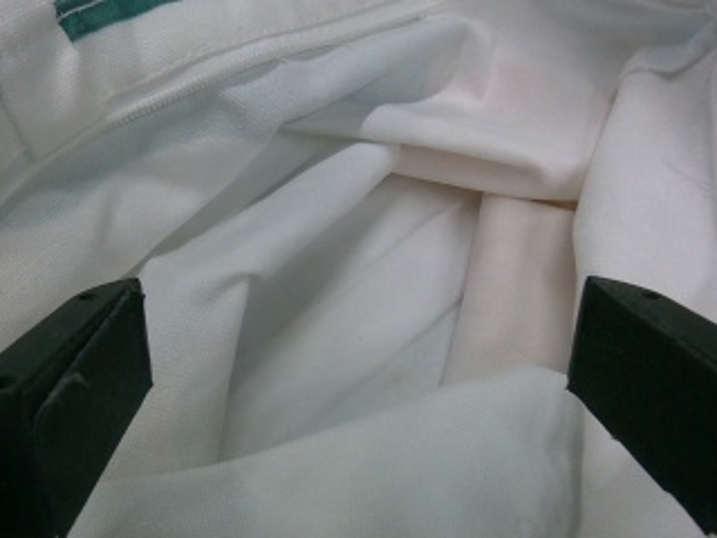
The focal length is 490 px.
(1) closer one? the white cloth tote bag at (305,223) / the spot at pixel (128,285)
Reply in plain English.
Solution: The spot at pixel (128,285) is the nearer one.
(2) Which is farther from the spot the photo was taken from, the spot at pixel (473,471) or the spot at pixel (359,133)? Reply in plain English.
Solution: That's the spot at pixel (359,133).
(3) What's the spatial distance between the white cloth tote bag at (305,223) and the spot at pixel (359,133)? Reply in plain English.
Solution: Just about 5.5 centimetres.
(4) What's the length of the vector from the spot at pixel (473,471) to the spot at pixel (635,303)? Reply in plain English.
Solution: Roughly 7.3 centimetres in a straight line.
